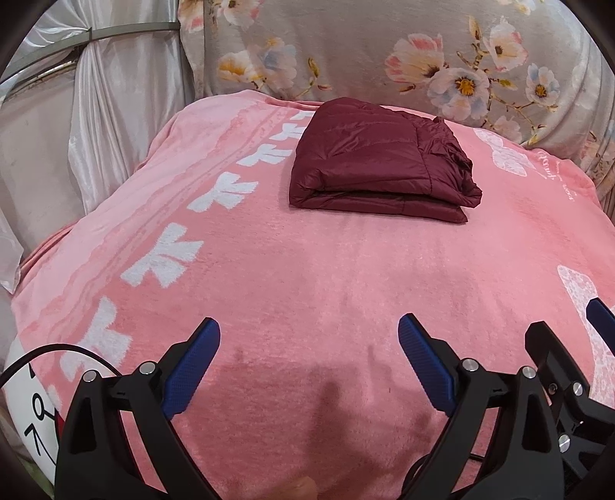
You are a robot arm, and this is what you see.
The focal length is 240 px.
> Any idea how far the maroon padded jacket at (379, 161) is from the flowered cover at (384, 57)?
Approx. 49.8 cm.
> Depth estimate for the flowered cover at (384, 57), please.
Approx. 47.3 cm.
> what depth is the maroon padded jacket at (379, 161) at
Approx. 26.0 cm.
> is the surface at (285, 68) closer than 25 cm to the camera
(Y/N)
N.
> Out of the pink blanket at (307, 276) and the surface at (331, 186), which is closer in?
The pink blanket at (307, 276).
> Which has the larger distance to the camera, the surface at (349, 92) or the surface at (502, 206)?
The surface at (349, 92).
